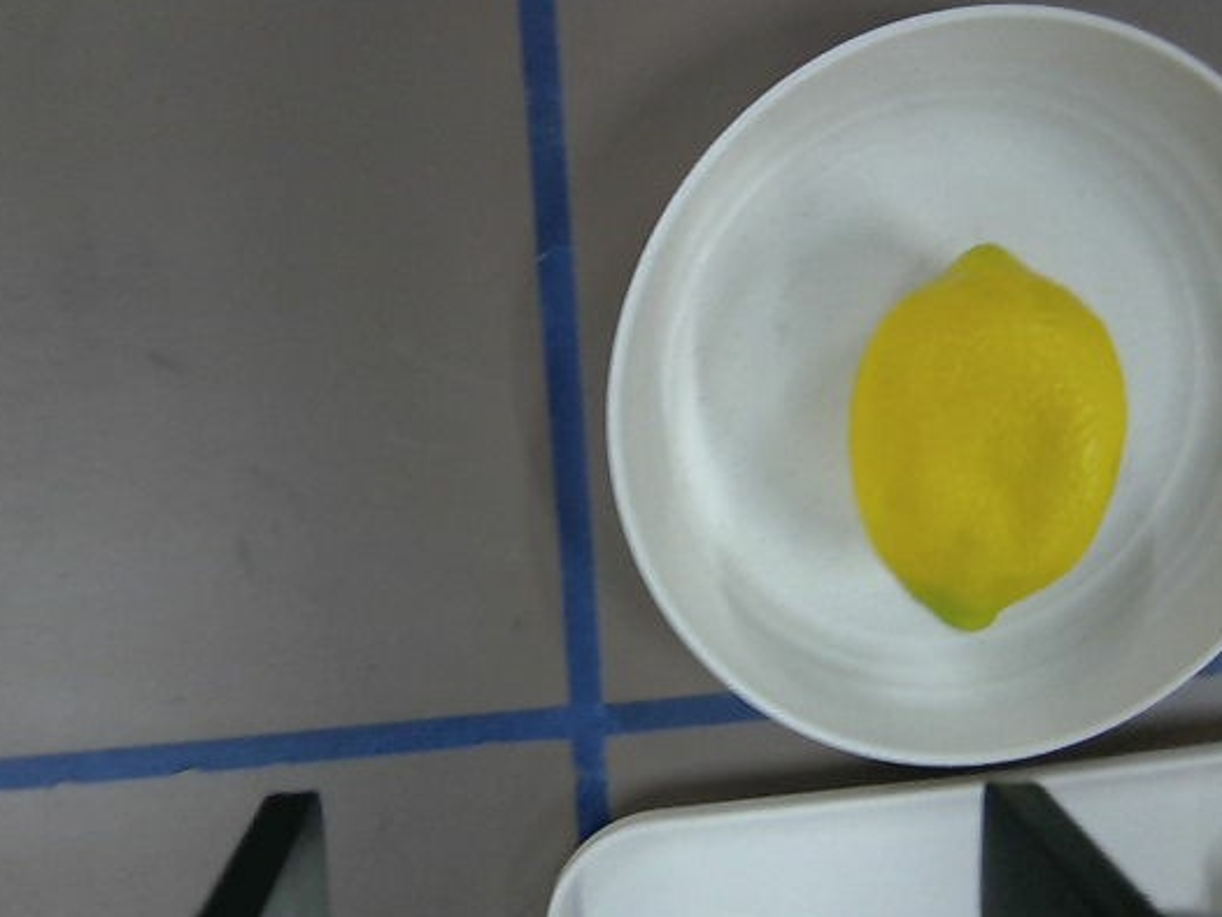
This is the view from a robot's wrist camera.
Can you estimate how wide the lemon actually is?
About 7.0 centimetres across.

